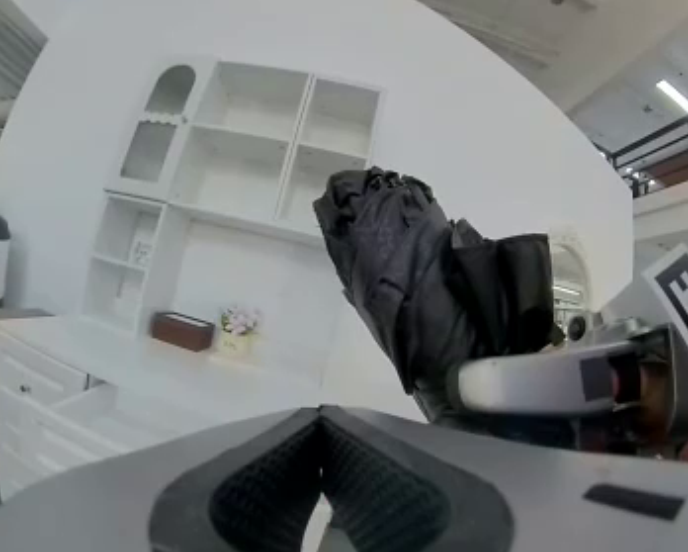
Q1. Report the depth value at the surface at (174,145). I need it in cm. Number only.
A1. 94.5

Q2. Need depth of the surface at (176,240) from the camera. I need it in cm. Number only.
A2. 108.5

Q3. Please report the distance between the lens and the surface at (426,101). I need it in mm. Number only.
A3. 1341

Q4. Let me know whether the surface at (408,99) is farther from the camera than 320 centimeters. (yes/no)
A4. no

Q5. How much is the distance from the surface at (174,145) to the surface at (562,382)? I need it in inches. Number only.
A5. 48.3

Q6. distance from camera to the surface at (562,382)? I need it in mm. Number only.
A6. 114

